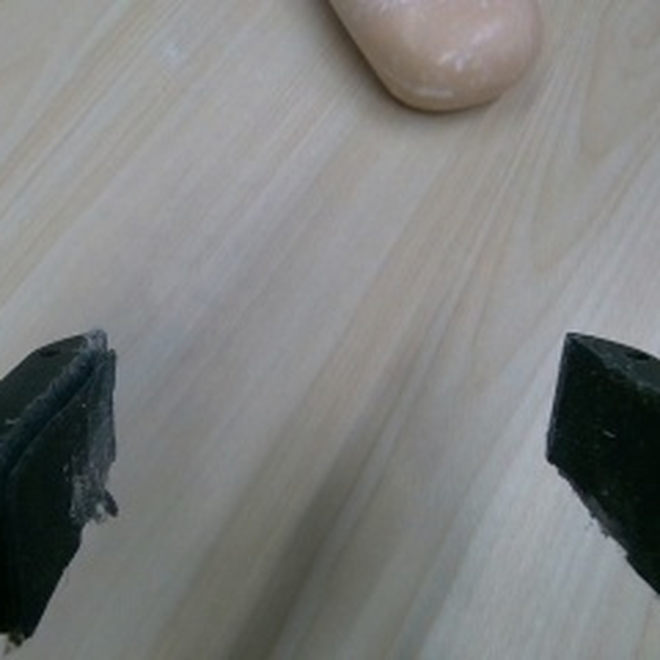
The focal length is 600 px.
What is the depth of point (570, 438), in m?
0.089
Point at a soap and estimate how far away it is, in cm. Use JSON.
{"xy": [441, 48], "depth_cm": 16.5}
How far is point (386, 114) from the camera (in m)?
0.186
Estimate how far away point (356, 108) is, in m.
0.186
